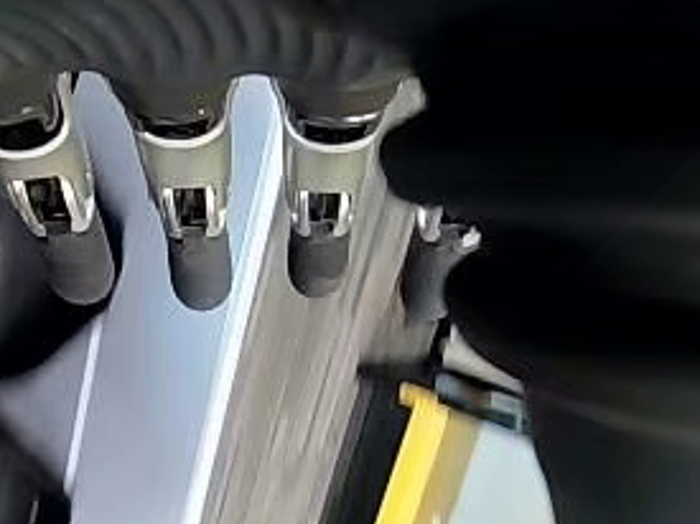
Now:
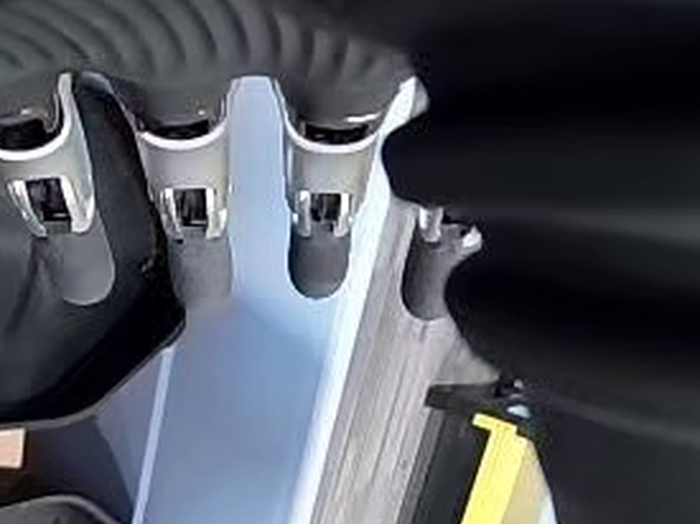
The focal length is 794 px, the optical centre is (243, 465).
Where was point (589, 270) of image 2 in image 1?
on the gripper
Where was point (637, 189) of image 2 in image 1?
on the gripper
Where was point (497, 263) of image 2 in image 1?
on the gripper
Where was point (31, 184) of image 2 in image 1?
on the gripper
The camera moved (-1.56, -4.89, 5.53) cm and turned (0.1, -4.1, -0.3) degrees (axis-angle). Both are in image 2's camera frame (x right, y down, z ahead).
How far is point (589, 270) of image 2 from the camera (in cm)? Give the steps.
In image 1: it moves with the camera, so can't triangulate
Depth ≈ 5.7 cm
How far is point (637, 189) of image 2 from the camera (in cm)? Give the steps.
In image 1: it moves with the camera, so can't triangulate
Depth ≈ 5.0 cm
